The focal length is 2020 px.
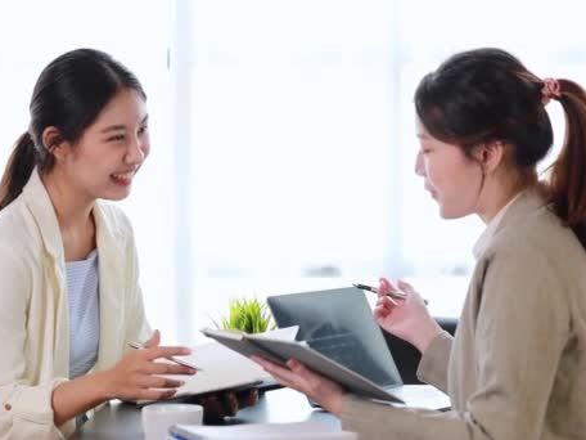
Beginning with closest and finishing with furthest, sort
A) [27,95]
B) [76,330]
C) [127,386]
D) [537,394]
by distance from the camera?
1. [537,394]
2. [127,386]
3. [76,330]
4. [27,95]

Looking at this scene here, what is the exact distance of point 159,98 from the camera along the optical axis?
23.1 feet

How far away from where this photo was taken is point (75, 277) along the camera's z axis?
4.28 m

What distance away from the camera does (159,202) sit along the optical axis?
7.10m

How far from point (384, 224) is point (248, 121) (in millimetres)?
604

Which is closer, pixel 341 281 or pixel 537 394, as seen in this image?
pixel 537 394

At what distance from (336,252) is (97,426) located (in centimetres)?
336

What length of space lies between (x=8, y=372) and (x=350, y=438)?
909 millimetres

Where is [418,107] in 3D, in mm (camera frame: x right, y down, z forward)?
(204, -184, 3296)

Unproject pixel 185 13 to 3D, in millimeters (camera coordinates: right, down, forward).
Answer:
(-373, -718, 7013)

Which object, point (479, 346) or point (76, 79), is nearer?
point (479, 346)

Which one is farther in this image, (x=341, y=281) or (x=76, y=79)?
(x=341, y=281)

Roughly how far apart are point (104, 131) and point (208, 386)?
642 mm

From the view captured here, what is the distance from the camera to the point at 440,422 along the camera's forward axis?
301cm

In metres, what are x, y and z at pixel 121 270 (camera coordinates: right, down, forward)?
(-0.38, 0.11, 4.43)

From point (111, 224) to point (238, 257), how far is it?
2.65m

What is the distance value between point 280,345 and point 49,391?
0.79 m

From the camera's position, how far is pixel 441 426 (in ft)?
9.83

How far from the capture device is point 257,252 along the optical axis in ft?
23.5

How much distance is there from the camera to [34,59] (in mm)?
6998

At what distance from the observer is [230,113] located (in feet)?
23.3

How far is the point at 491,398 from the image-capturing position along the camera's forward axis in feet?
9.56

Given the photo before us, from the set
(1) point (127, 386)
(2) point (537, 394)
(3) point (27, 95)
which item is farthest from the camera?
(3) point (27, 95)
